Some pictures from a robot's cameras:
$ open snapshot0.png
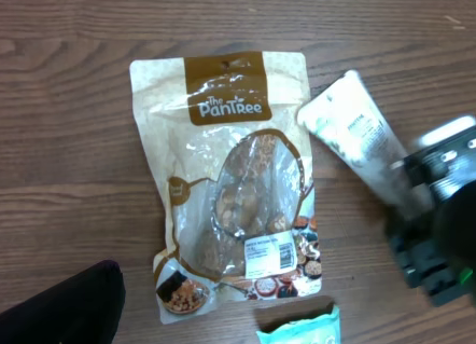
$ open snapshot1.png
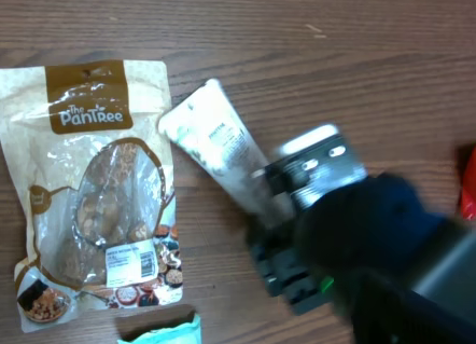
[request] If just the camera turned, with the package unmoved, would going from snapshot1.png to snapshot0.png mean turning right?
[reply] no
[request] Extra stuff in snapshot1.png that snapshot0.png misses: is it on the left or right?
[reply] right
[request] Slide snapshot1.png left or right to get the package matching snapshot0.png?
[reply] right
